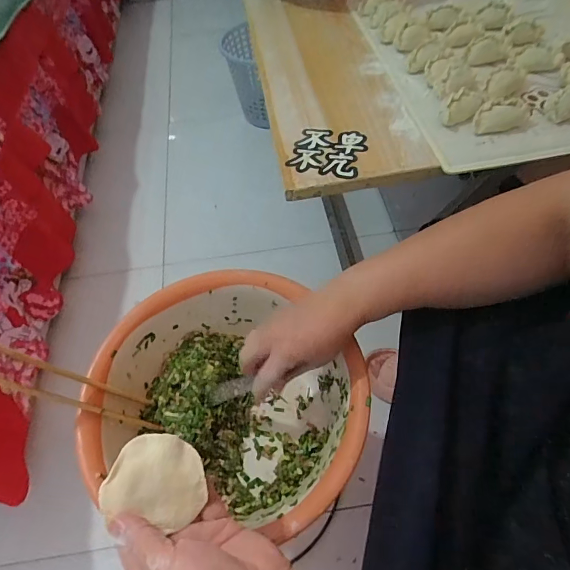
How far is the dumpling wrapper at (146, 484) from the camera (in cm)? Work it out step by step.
Endpoints: (98, 493), (208, 493)
Real span ≈ 7.7 cm
Span in the image = 208 − 98 = 110 px
Focal length ≈ 410 px
Distance = focal length × real span / span in the image = 410 × 7.7 / 110 = 28.7 cm
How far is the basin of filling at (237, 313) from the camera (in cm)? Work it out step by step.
Endpoints: (76, 414), (370, 414)
Real span ≈ 33.4 cm
Span in the image = 370 − 76 = 294 px
Distance = focal length × real span / span in the image = 410 × 33.4 / 294 = 46.6 cm
